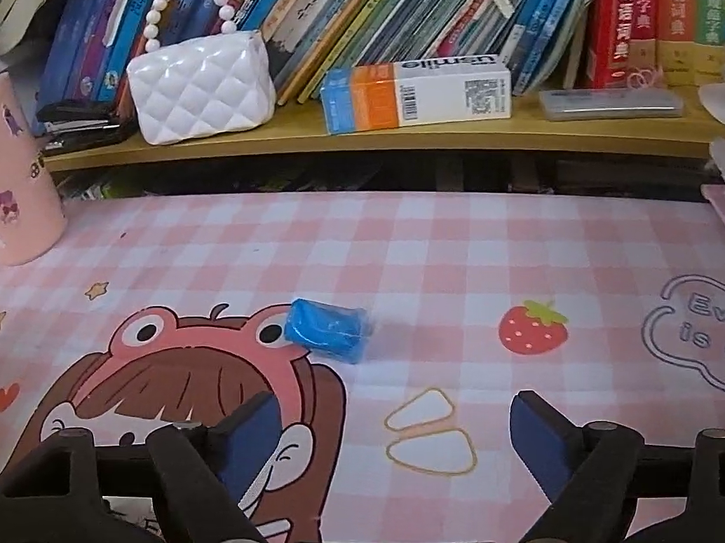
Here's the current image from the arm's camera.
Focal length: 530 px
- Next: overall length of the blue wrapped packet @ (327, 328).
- 4.3 centimetres
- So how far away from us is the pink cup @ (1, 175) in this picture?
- 34.6 centimetres
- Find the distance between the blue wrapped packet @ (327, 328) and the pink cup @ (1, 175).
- 33.2 centimetres
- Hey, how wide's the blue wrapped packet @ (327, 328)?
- 2.5 centimetres
